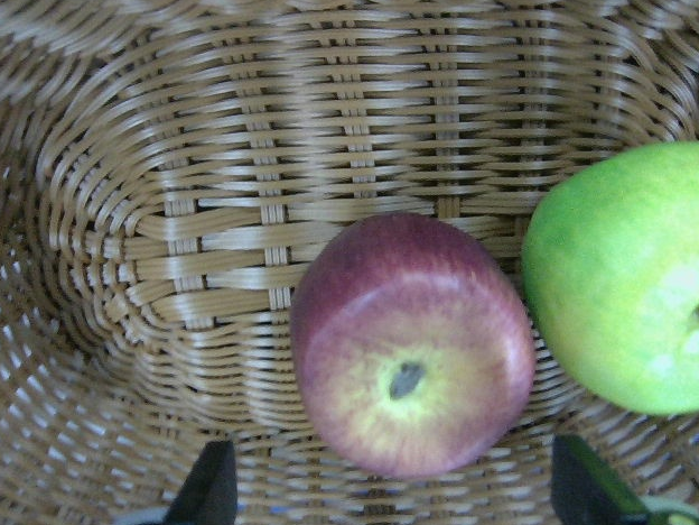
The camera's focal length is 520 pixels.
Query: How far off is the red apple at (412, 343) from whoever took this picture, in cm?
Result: ~14 cm.
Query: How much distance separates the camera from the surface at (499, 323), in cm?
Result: ~14 cm.
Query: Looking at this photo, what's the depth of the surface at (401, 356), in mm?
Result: ~140 mm.
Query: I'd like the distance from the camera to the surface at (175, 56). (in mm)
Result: ~172 mm.
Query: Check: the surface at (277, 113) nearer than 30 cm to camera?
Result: Yep.
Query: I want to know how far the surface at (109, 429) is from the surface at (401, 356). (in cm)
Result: ~13 cm.
